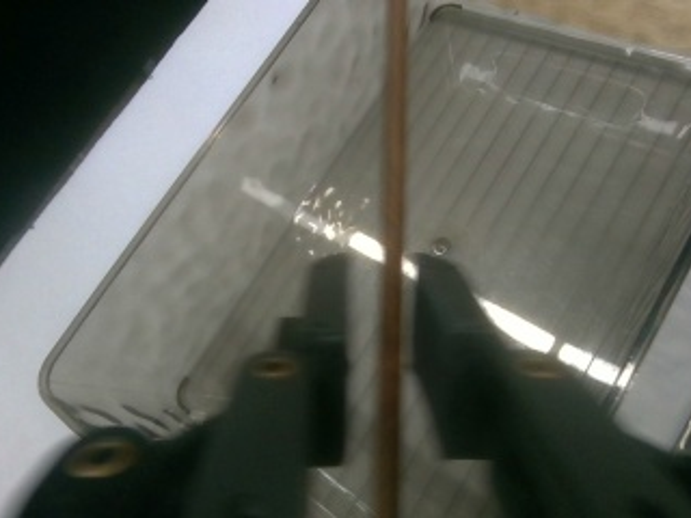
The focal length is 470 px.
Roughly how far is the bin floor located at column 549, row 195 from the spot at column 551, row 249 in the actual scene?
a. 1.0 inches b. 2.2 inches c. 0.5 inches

a.

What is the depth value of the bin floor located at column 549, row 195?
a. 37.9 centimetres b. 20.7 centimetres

b.

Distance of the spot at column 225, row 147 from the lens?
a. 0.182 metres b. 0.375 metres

a.

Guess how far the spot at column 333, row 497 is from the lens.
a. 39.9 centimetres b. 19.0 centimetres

b.

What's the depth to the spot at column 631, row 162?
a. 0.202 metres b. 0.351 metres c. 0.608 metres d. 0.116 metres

a.

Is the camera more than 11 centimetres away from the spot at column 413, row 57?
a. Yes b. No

a.

